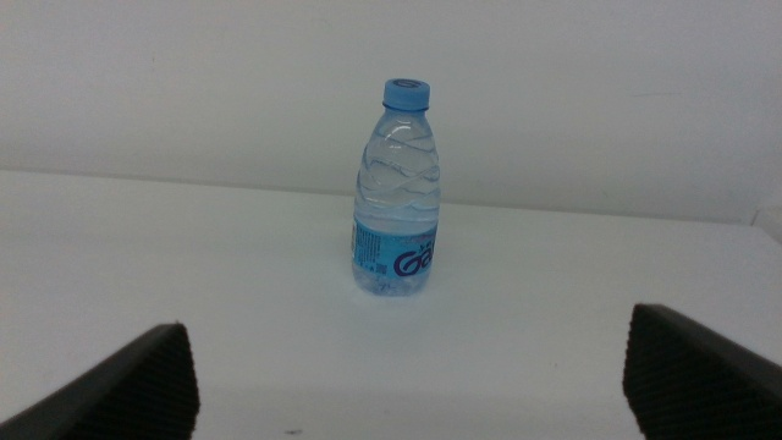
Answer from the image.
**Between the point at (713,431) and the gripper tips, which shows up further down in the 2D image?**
the point at (713,431)

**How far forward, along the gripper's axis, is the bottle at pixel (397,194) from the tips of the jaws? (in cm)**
27.0

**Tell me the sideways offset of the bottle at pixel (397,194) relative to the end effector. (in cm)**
left by 0.1

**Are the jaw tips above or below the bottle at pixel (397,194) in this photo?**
below

